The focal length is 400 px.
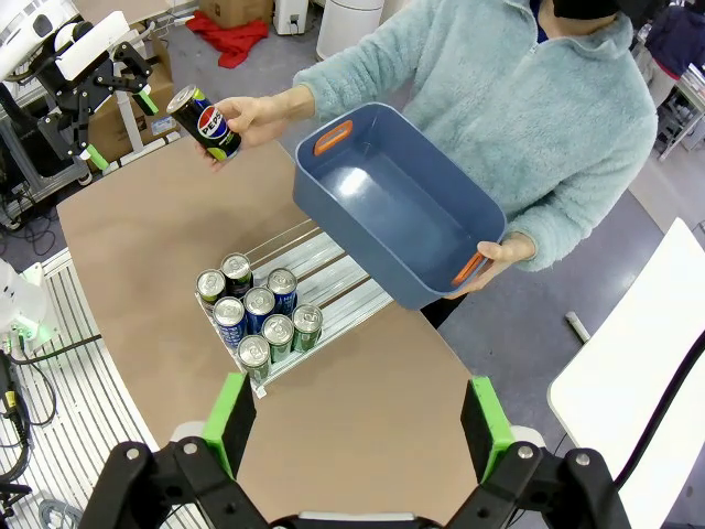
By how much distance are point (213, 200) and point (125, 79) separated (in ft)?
1.705

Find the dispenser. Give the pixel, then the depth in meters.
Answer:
[331,282], 0.831 meters

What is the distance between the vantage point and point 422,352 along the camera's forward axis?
0.798m

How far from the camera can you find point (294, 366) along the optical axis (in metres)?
0.742

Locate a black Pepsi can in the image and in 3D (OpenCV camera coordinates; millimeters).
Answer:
[206,120], at (-194, -203, 480)

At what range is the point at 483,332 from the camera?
73.40 inches

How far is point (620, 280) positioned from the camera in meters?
2.189

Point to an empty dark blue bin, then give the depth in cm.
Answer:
[397,204], 66.0 cm

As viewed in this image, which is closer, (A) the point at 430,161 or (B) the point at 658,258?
(A) the point at 430,161

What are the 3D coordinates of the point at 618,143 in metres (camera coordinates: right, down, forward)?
(0.418, -0.201, 0.495)

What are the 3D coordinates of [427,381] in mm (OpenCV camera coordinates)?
(156, 222, 771)

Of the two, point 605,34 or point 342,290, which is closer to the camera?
point 605,34

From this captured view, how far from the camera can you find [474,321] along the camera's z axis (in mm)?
1883

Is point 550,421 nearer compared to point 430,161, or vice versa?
point 430,161

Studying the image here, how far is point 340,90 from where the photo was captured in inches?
25.56

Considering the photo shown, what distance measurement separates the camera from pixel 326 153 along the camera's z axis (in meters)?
0.626

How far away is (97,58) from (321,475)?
72.0cm

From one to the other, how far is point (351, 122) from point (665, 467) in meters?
1.180

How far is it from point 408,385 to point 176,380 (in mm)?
454

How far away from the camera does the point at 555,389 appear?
81.5 centimetres
